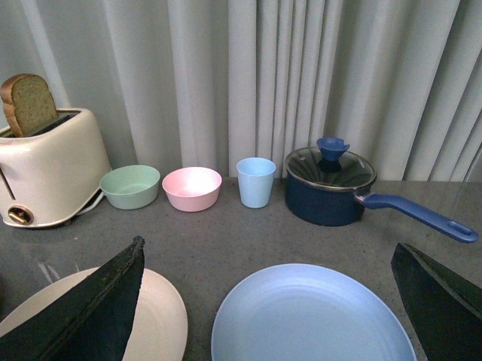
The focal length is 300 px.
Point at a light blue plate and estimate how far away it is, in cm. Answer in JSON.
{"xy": [312, 320], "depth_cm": 38.1}
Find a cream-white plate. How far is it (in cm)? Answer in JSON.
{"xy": [162, 316], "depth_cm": 37.1}
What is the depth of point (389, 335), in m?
0.35
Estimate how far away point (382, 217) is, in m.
0.58
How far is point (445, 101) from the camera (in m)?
0.61
